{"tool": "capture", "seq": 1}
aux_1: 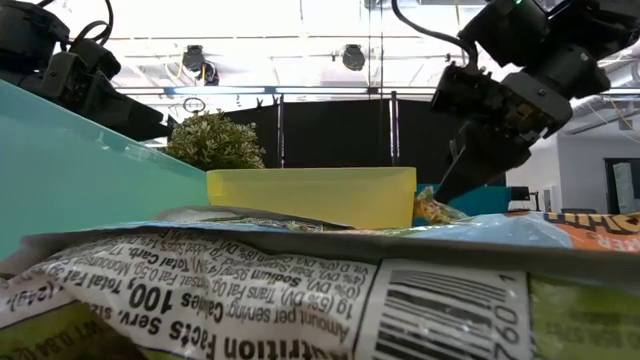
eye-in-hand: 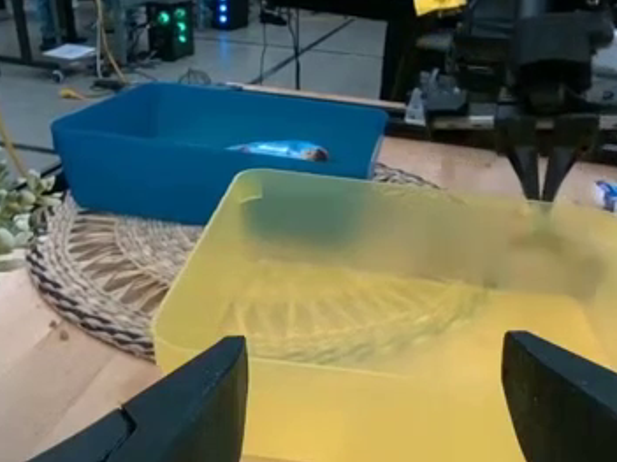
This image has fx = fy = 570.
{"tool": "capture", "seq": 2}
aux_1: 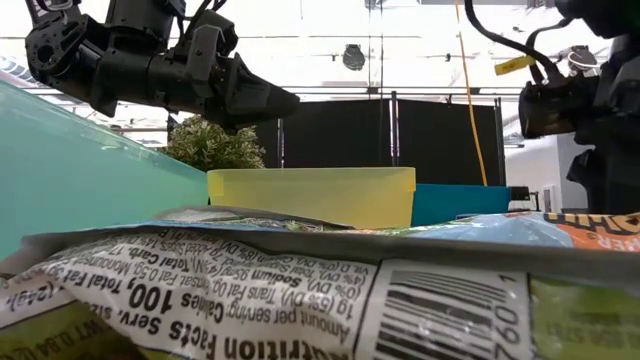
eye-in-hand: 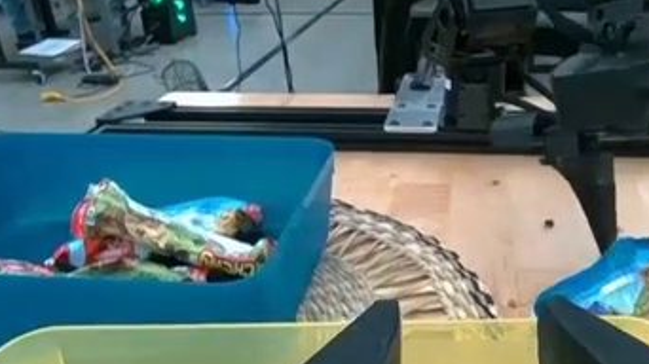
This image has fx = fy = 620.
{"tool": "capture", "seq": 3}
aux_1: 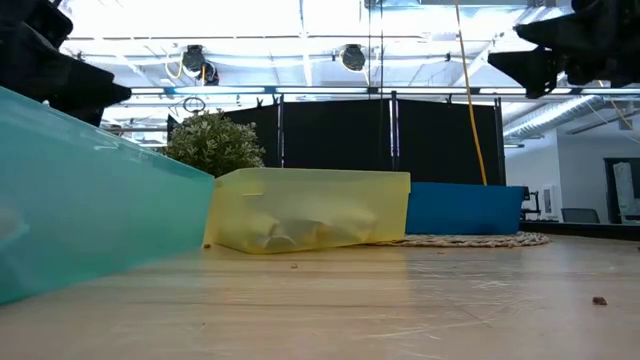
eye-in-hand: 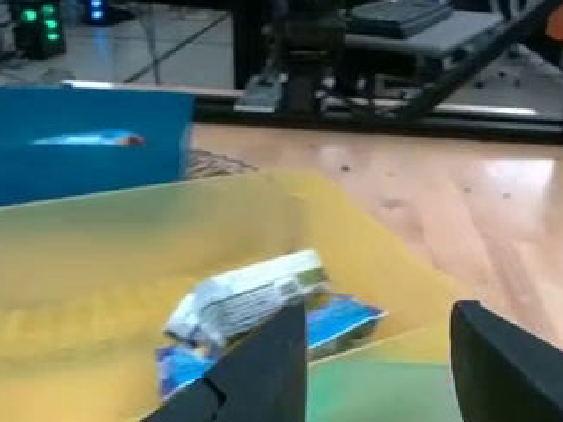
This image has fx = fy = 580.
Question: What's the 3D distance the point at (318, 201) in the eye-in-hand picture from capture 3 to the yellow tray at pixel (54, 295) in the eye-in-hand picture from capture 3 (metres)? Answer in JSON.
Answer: {"value_m": 0.183}

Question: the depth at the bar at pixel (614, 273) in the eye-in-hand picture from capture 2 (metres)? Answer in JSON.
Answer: {"value_m": 0.315}

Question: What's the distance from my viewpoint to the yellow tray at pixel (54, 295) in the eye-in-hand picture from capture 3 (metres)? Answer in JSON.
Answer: {"value_m": 0.376}

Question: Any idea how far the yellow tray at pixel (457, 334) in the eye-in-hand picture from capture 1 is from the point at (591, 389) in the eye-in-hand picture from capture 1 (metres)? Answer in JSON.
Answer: {"value_m": 0.296}

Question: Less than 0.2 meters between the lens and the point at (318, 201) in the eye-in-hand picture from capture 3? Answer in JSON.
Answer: {"value": false}

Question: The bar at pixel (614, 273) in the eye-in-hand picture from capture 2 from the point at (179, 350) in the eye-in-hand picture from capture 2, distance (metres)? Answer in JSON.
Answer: {"value_m": 0.225}

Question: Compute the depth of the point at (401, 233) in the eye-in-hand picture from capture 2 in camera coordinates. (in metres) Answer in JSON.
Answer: {"value_m": 0.433}

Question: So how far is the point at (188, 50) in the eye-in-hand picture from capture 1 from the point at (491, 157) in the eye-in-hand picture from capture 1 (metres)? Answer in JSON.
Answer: {"value_m": 4.745}

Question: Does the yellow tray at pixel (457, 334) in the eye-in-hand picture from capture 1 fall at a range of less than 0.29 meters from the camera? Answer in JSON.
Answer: {"value": false}

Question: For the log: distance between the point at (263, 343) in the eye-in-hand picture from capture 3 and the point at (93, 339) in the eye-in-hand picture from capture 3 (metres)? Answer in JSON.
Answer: {"value_m": 0.283}

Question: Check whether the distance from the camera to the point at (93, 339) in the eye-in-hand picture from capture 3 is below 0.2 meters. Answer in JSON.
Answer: {"value": false}

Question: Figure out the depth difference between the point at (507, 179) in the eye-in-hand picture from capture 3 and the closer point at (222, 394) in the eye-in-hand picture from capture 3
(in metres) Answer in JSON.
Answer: {"value_m": 0.532}

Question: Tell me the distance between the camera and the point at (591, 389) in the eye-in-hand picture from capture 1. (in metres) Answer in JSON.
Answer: {"value_m": 0.076}

